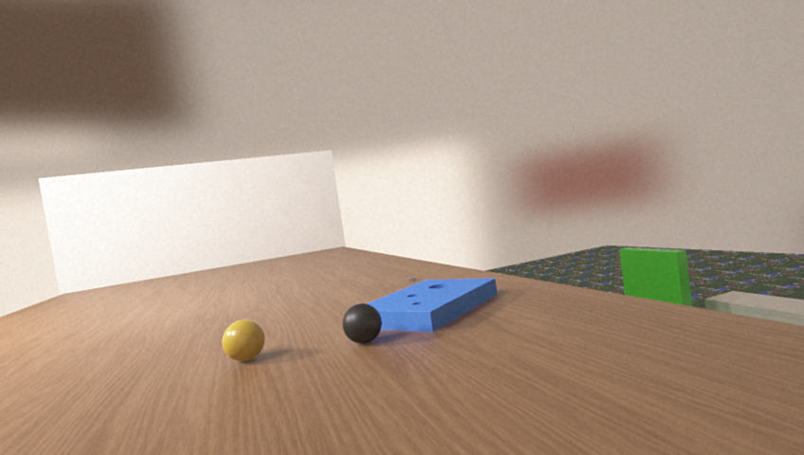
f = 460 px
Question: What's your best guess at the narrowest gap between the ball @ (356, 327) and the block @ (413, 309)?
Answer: Approximately 2.4 cm

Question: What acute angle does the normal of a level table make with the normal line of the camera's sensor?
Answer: Approximately 87°

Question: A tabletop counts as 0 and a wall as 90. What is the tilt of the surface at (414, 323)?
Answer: Approximately 90°

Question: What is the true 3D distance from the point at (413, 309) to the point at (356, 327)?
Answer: Approximately 7.6 cm

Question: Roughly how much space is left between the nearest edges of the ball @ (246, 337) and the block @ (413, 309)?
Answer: Approximately 10.9 cm

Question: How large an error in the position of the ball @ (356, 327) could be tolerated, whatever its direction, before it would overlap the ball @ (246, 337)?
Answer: Approximately 8.6 cm

